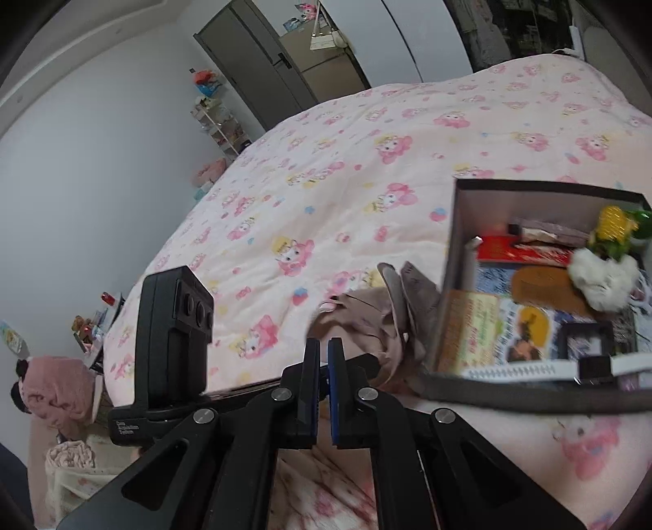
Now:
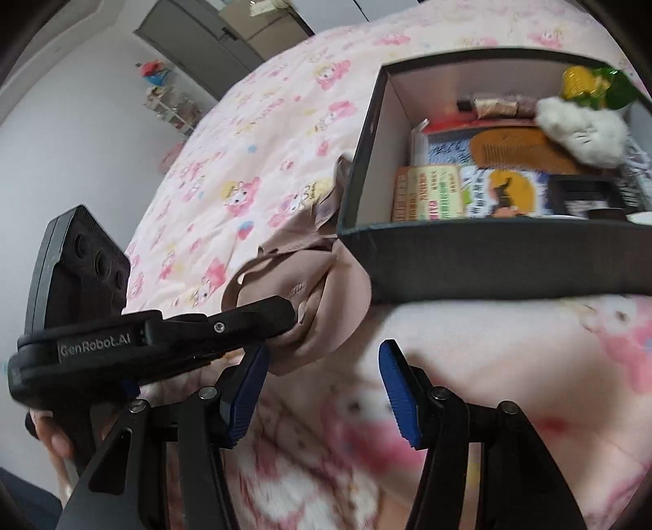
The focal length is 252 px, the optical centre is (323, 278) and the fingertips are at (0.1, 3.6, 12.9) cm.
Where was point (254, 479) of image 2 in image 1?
[312, 516]
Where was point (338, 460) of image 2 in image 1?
[373, 503]
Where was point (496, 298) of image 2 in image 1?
[502, 409]
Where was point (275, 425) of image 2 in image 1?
[330, 476]
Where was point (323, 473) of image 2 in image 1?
[361, 512]
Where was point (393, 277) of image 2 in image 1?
[442, 392]
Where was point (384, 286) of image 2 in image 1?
[429, 394]
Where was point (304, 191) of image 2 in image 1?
[362, 276]
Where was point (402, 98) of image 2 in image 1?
[463, 212]
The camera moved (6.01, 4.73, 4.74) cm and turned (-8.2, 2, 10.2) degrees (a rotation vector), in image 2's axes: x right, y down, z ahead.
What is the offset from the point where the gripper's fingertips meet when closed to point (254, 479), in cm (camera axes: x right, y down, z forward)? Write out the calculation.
Same point in image 1: (312, 516)
Lens distortion: too large to triangulate
Depth by eye: about 11.1 cm
Right of the camera: about -4.1 cm
Down from the camera: about 12.0 cm
Offset = (right, down, depth) - fingertips = (-4.1, 12.0, 11.1) - (0.1, 3.6, 12.9) = (-4.2, 8.4, -1.8) cm
Would the fingertips close on that exact spot? no
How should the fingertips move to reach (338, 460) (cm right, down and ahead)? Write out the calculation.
Same point in image 1: (373, 503)
Lens distortion: too large to triangulate
Depth by eye: about 12.0 cm
Right of the camera: about 0.9 cm
Down from the camera: about 10.7 cm
Offset = (right, down, depth) - fingertips = (0.9, 10.7, 12.0) - (0.1, 3.6, 12.9) = (0.8, 7.1, -0.9) cm
Would the fingertips close on that exact spot? no
